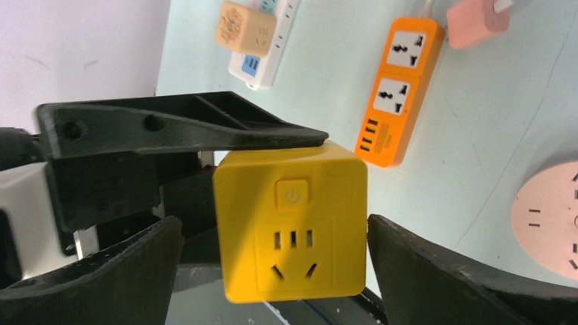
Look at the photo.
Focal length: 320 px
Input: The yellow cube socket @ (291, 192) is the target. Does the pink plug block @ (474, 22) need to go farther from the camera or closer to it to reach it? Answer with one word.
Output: closer
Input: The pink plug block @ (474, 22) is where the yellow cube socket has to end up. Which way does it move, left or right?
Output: right
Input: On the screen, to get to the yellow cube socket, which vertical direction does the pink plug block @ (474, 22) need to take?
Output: down
